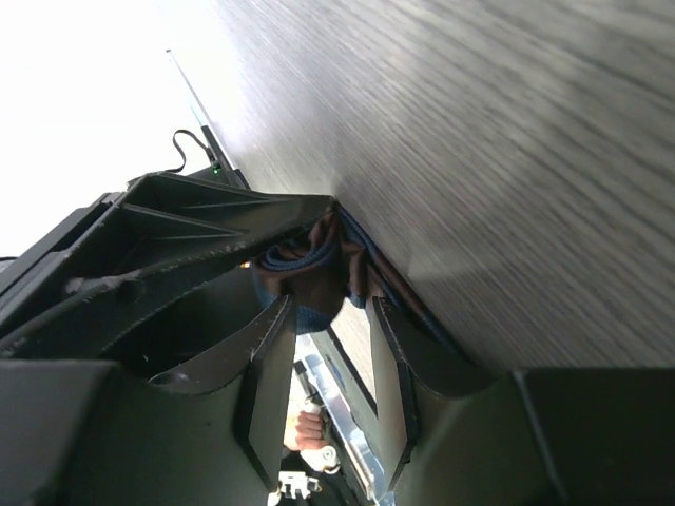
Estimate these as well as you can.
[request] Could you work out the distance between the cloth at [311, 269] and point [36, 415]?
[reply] Approximately 11.2 centimeters
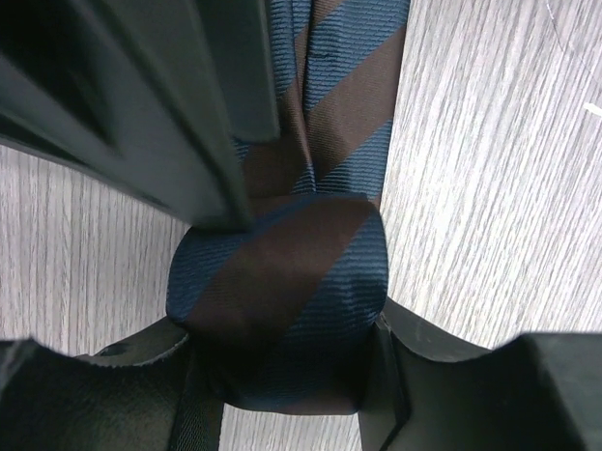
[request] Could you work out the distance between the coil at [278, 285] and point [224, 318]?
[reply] Approximately 1.5 centimeters
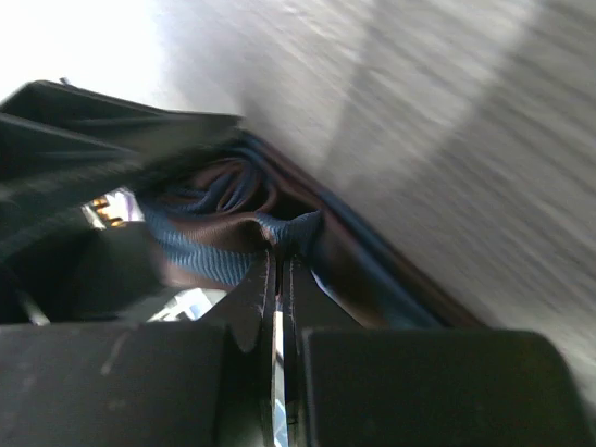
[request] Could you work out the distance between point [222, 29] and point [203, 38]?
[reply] Approximately 1.8 centimeters
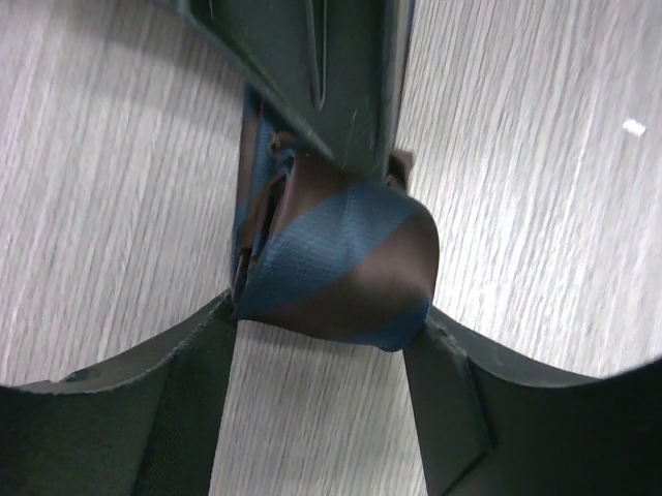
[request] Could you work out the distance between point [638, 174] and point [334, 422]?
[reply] Approximately 15.9 centimeters
